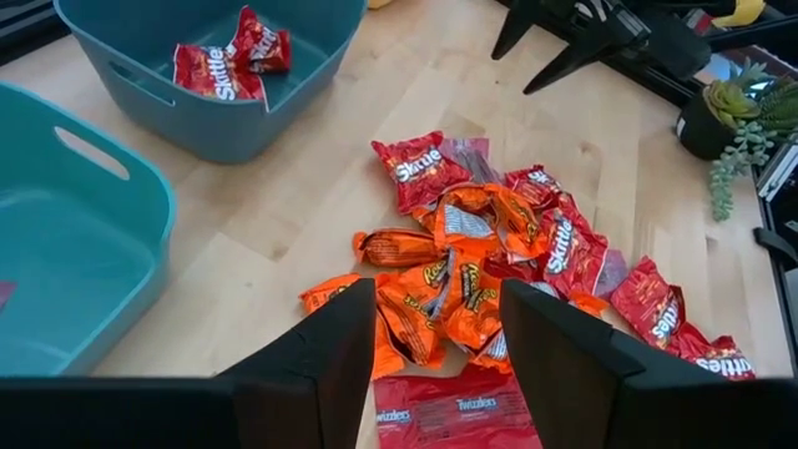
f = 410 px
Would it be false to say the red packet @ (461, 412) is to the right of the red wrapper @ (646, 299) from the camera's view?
yes

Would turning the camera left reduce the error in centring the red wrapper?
no

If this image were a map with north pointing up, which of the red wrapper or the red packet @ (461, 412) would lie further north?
the red wrapper

